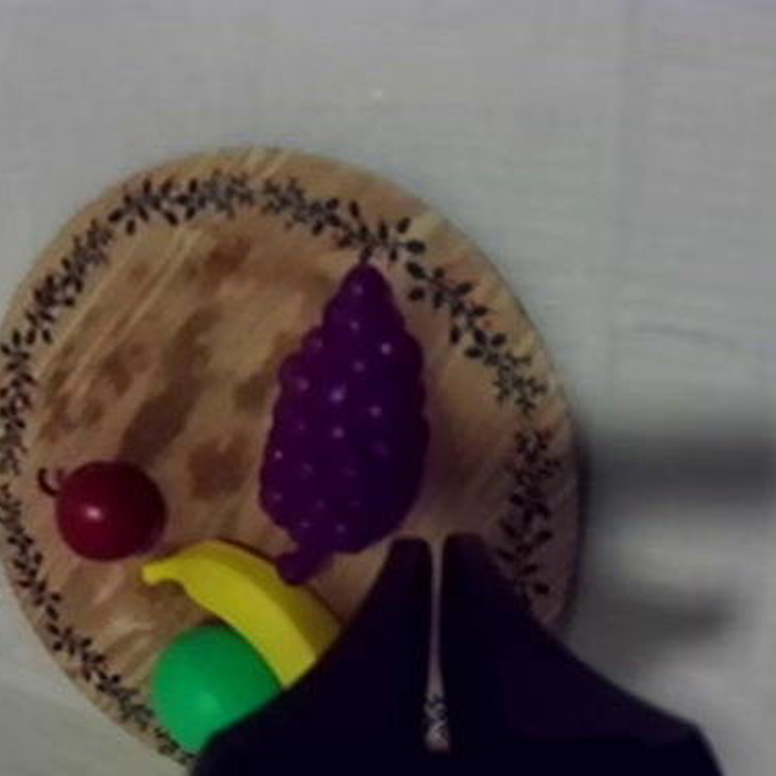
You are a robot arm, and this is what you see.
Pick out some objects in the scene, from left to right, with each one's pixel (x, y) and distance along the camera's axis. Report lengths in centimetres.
- red cherry: [104, 510]; 35.6 cm
- green ball: [207, 680]; 33.3 cm
- yellow banana: [289, 626]; 34.4 cm
- purple grape bunch: [347, 442]; 31.6 cm

